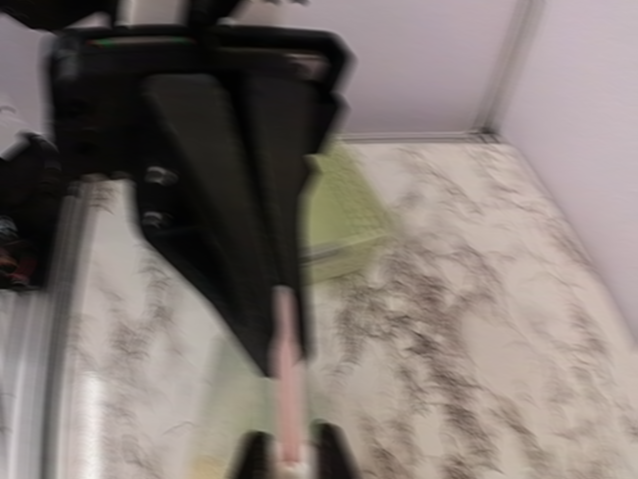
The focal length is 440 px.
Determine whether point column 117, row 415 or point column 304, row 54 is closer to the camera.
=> point column 304, row 54
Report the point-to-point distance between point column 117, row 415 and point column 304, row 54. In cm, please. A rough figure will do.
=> approx. 38 centimetres
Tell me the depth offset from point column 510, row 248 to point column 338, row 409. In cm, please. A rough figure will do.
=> approx. -17 centimetres
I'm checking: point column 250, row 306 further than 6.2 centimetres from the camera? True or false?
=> true
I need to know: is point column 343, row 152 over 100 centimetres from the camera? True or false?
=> false
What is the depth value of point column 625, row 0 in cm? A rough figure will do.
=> approx. 46 centimetres
